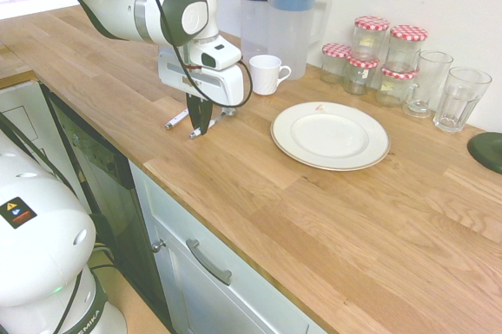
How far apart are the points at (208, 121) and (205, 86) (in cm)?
10.0
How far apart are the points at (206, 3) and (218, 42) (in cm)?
9.6
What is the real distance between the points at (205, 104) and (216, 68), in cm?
11.3
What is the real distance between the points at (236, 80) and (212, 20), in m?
0.111
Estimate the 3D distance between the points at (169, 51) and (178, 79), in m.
0.056
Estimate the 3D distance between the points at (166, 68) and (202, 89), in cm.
9.9
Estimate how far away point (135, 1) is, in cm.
49.3
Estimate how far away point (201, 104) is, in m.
0.702
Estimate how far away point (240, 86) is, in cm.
63.8
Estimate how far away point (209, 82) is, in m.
0.646
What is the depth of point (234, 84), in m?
0.624
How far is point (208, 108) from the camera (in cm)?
71.1
